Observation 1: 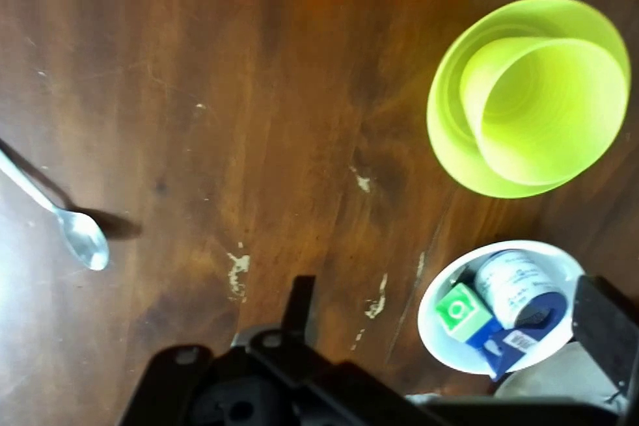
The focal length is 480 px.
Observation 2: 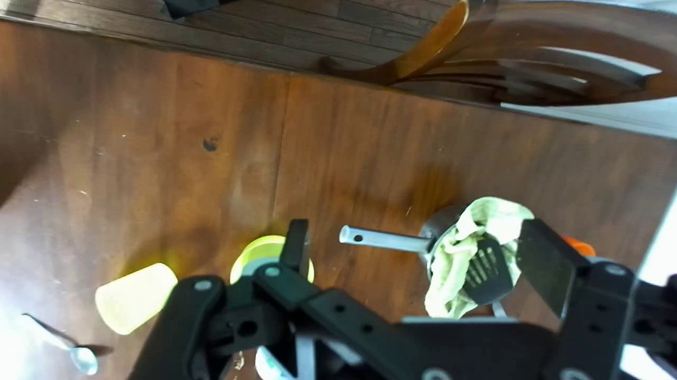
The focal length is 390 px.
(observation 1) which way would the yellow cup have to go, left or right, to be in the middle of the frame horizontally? left
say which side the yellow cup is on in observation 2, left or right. left
